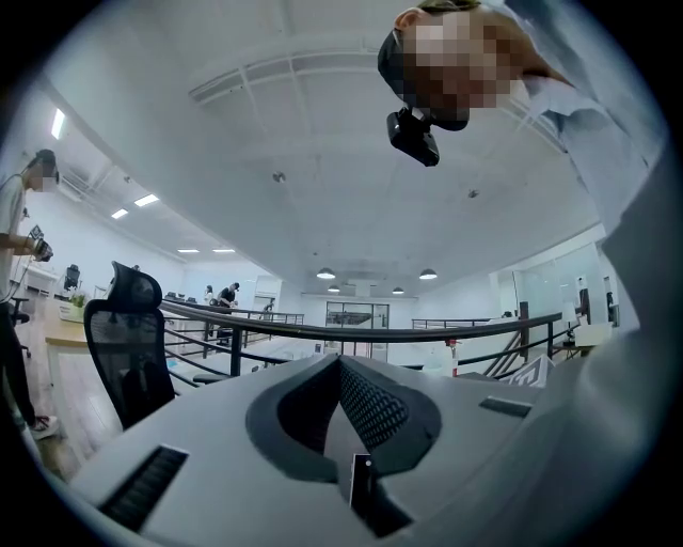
Q: I'd like the distance from the camera to the spot at [320, 301].
A: 41.0 ft B: 73.3 ft C: 22.9 ft D: 131.1 ft
A: C
Q: The spot at [304, 350] is how far from the camera?
A: 25.5 ft B: 16.2 ft
A: A
Q: How much distance lies between the spot at [320, 301] and the spot at [304, 350], point to point?
A: 10.0 ft B: 16.9 ft
A: A
Q: At what distance from the camera does the spot at [359, 282] appear?
A: 77.3 ft B: 12.9 ft C: 23.4 ft D: 42.5 ft
A: C
Q: Which is further off, the spot at [374, 186] or the spot at [366, 152]?
A: the spot at [366, 152] B: the spot at [374, 186]
A: B
